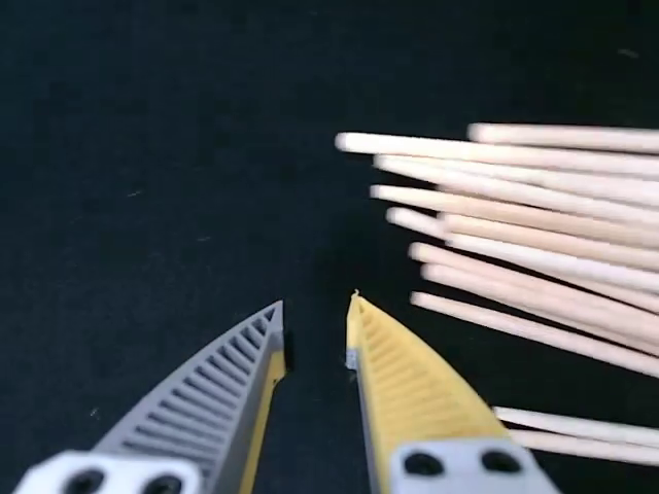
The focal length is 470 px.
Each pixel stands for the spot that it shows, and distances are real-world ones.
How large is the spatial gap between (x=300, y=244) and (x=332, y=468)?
0.074 m

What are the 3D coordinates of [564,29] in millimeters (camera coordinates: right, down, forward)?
(71, -61, 136)

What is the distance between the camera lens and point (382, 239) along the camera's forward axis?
143 mm

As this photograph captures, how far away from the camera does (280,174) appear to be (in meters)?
0.141

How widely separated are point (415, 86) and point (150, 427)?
4.41 inches

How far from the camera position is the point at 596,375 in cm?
14.8

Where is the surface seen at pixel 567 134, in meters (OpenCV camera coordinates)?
(0.072, -0.031, 0.136)

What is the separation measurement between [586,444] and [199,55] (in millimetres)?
170

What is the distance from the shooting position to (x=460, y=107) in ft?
0.454

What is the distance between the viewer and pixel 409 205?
0.142 metres

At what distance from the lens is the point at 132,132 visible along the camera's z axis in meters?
0.141

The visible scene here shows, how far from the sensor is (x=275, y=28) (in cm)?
13.7

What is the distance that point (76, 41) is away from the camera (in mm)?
138

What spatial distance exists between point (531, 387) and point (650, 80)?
0.324ft

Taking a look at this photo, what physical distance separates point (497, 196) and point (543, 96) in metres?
0.033

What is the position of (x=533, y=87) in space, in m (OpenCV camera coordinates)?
(0.063, -0.045, 0.138)

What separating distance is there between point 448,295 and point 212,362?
0.251ft

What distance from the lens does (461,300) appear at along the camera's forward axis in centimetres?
14.5
